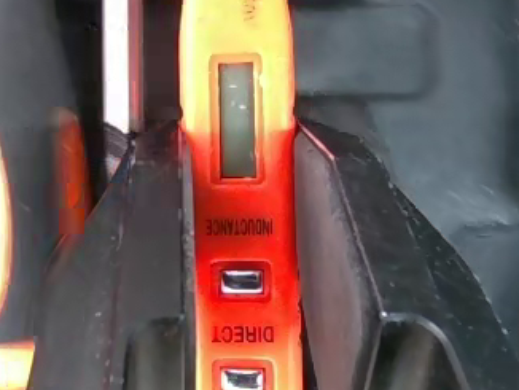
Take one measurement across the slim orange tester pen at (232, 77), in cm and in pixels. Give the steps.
Actual size ~ 1.6 cm
Edges: (181, 79), (291, 76)
Size in pixels = sqrt((291 - 181)**2 + (79 - 76)**2) = 110 px
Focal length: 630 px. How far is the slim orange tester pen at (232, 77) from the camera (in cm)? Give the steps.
Depth = focal length * actual size / size in pixels = 630 * 1.6 / 110 = 9.2 cm
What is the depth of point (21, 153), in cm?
9.5
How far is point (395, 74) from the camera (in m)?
0.12
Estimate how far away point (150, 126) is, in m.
0.10
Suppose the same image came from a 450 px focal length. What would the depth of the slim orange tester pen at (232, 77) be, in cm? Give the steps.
Depth = focal length * actual size / size in pixels = 450 * 1.6 / 110 = 6.5 cm
